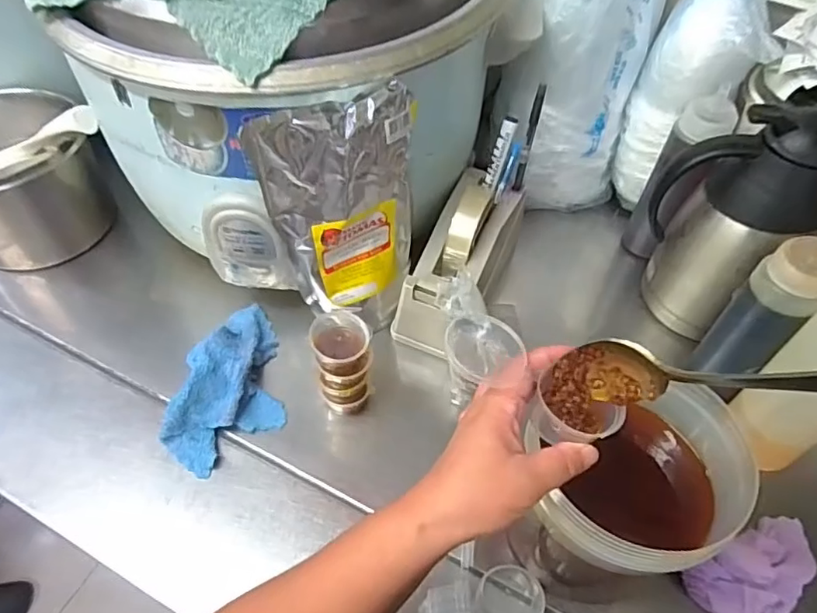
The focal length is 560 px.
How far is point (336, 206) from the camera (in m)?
0.50
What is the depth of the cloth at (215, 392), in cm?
54.4
